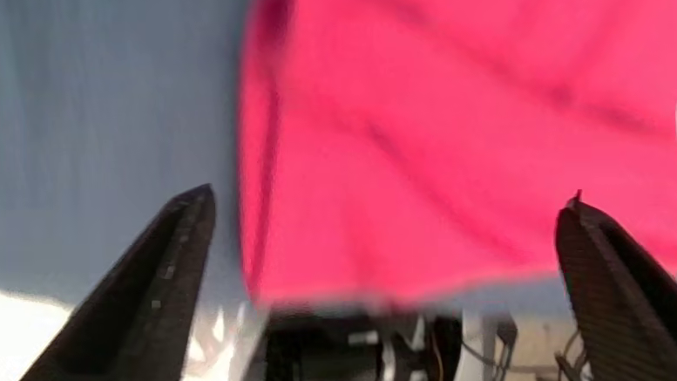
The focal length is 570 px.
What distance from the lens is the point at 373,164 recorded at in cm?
20.8

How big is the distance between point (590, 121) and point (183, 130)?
0.176 m

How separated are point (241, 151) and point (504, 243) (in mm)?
135

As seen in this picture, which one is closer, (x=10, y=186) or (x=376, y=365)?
(x=10, y=186)

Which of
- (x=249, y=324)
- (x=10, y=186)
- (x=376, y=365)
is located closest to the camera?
(x=10, y=186)

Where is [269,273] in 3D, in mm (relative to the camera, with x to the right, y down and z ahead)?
(-25, 30, 201)

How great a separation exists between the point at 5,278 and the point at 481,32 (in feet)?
0.654

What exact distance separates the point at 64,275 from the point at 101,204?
0.125 ft

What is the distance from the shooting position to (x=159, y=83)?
175mm

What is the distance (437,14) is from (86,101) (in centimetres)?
11.9

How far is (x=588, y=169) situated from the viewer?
259mm

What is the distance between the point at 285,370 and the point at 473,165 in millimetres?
549

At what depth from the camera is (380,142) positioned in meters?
0.206

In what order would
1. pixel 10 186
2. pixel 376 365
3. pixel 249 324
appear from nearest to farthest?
pixel 10 186, pixel 249 324, pixel 376 365

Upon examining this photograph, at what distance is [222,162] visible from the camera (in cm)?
19.1

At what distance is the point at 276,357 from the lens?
0.686m

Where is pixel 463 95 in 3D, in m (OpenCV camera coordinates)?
(0.047, -0.036, 0.217)

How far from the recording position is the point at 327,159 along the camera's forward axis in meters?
0.197

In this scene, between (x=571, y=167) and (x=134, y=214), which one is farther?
(x=571, y=167)

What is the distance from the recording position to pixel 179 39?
17.2cm

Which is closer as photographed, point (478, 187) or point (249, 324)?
point (478, 187)

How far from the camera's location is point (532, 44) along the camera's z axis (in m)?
0.225

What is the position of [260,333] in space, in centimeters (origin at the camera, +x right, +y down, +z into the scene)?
(-8.7, 15.9, 61.5)
